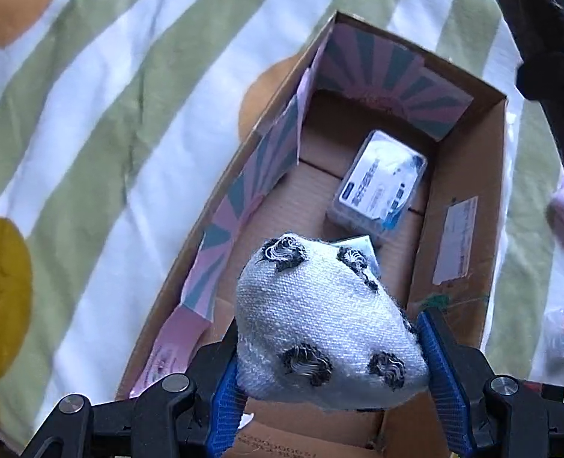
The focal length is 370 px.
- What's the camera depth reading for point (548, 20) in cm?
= 9.9
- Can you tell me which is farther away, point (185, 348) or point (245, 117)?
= point (245, 117)
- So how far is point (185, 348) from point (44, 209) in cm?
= 17.8
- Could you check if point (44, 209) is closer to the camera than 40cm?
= Yes
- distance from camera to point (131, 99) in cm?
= 31.6
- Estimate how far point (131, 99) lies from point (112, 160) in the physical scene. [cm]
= 6.3
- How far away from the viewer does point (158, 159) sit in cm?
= 30.3
